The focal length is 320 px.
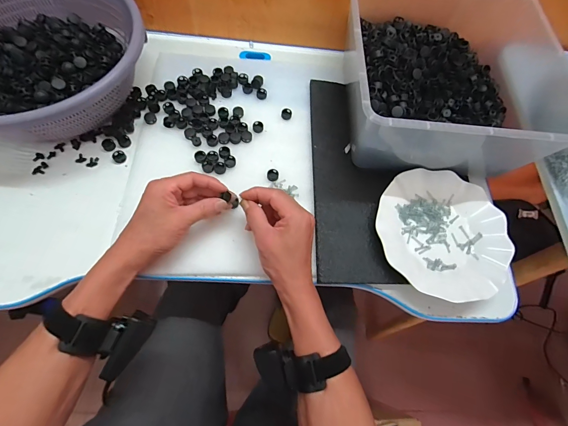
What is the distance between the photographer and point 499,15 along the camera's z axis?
1.672 feet

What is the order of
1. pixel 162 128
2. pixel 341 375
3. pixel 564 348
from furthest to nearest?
pixel 564 348, pixel 162 128, pixel 341 375

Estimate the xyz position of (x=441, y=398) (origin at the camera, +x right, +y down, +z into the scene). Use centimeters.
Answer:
(53.7, 62.5, 111.3)

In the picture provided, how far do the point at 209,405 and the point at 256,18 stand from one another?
64.3 cm

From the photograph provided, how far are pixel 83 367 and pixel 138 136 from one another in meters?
0.312

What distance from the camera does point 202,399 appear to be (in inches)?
19.67

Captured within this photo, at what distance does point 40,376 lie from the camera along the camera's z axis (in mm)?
319

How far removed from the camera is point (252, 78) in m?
0.534

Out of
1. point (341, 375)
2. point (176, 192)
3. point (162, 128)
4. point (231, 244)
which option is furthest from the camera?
point (162, 128)

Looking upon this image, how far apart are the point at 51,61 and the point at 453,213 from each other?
620 millimetres

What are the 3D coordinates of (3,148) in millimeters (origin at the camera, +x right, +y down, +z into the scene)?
(-399, -93, 469)

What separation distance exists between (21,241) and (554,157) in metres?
0.731

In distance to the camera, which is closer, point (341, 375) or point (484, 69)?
point (341, 375)

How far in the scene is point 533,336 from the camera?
39.41 inches

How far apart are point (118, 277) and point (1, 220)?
21.3 cm

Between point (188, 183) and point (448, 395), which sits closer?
point (188, 183)

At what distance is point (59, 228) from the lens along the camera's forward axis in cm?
44.1

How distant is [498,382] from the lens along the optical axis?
100.6cm

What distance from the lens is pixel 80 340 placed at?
341mm

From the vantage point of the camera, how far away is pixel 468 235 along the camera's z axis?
453 millimetres

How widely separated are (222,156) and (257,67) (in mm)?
190

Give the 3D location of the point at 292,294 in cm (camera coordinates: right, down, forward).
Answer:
(1.1, 9.2, 37.5)
